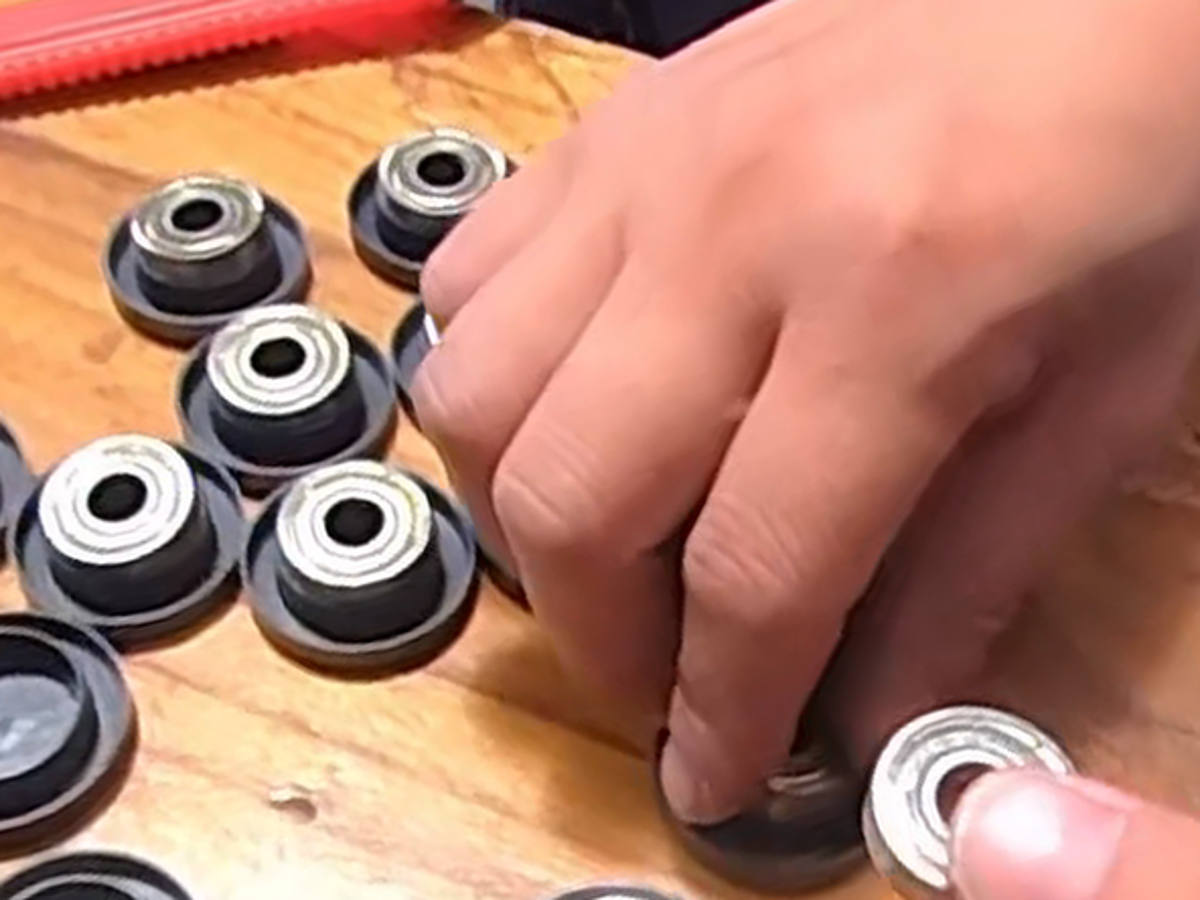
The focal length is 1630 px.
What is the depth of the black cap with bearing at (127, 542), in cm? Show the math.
Opposite edges: (10, 542), (244, 542)
Actual size ≈ 3.3 cm
Size in the image = 244 - 10 = 234 px
Depth = focal length · actual size / size in the image = 1630 · 3.3 / 234 = 23.0 cm
